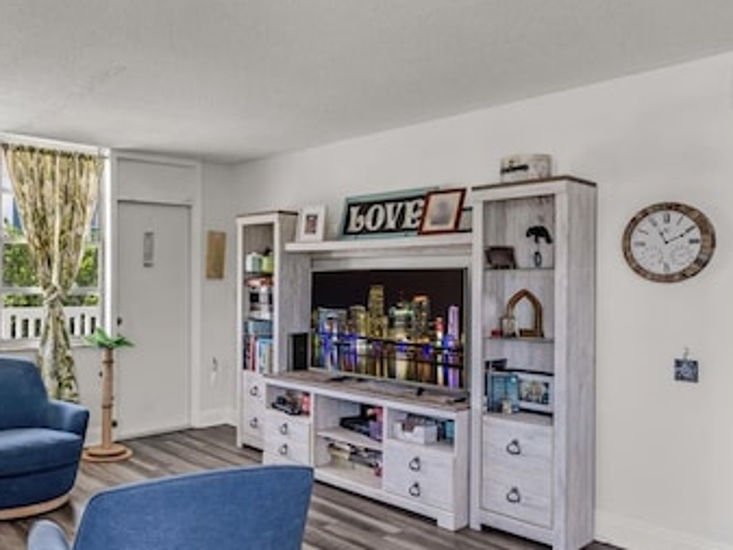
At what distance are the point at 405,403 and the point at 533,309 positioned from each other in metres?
0.98

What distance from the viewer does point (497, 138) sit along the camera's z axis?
4.58 metres

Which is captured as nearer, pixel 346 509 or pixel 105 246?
pixel 346 509

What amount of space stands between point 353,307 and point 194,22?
2.64 m

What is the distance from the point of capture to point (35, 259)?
515 cm

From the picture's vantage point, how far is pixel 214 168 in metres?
6.47

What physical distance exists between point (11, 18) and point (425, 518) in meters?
3.58

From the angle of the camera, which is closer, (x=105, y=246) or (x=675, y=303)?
(x=675, y=303)

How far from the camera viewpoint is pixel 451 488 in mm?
3987

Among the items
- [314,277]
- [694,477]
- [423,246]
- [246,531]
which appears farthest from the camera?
[314,277]

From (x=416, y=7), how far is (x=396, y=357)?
8.26 ft

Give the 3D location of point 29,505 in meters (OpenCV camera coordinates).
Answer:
(-2.08, 1.43, 3.75)

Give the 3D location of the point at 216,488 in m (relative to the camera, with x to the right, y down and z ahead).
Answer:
(-0.42, 0.59, 1.75)

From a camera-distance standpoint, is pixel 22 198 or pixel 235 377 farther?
pixel 235 377

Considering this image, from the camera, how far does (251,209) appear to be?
21.0ft

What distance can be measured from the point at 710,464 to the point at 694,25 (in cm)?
215

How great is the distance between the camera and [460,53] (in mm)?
3557

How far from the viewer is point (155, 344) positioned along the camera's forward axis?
602 cm

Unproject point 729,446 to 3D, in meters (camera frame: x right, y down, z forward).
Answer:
(1.78, 0.87, 3.59)

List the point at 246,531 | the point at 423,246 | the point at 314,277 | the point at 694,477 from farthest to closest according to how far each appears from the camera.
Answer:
the point at 314,277 → the point at 423,246 → the point at 694,477 → the point at 246,531

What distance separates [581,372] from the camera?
3.91 m

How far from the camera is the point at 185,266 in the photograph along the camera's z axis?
6.28 meters

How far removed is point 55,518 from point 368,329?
2.51 meters
